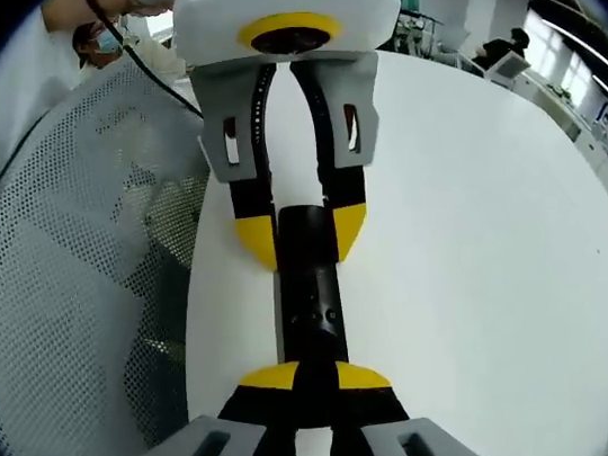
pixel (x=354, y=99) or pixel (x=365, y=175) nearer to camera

Pixel (x=354, y=99).

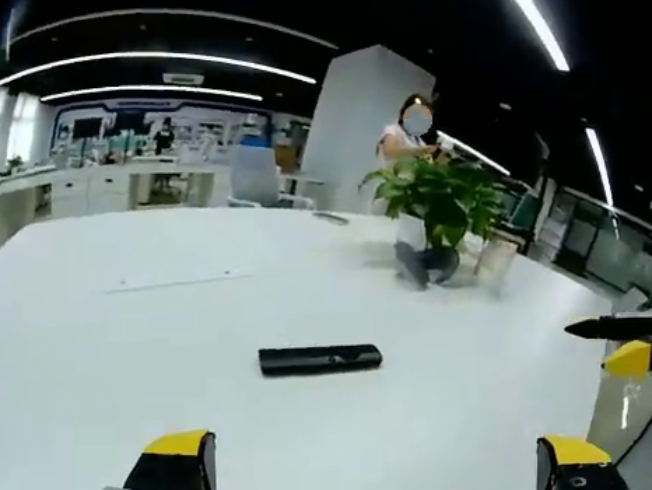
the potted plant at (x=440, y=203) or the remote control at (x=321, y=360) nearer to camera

The remote control.

